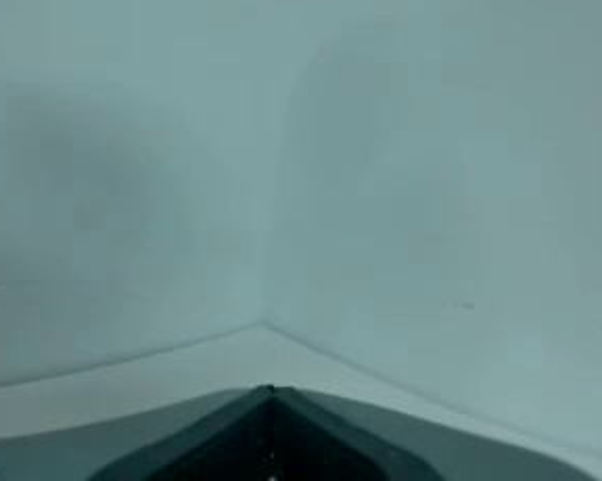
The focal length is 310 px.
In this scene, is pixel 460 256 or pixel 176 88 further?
pixel 176 88

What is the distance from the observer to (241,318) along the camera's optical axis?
664mm

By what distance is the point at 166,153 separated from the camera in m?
0.504

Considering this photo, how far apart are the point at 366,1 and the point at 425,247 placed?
1.425 feet

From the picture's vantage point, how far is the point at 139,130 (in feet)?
1.522

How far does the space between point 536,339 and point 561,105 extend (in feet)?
0.920

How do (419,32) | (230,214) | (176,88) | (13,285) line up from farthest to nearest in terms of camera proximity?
(230,214) → (176,88) → (419,32) → (13,285)

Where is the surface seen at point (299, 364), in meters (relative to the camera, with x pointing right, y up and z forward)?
(0.000, -0.211, 0.519)

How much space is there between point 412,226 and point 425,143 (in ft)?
0.398

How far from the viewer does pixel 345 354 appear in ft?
1.746

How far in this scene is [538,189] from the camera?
33.1 cm

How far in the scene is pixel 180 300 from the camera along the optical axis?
0.557 m

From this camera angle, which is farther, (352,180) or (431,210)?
(352,180)

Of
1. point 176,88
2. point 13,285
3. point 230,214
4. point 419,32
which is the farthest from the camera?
point 230,214

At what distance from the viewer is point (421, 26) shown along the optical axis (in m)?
0.412

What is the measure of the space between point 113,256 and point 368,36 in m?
0.562

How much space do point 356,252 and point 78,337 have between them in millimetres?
474

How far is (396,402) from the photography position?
16.56 inches

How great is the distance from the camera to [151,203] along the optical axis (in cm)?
49.7

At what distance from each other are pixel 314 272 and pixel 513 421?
389 millimetres

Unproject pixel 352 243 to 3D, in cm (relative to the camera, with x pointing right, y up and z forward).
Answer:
(8.5, -0.5, 52.3)

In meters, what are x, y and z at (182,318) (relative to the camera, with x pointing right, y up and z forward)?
(-0.221, -0.150, 0.564)
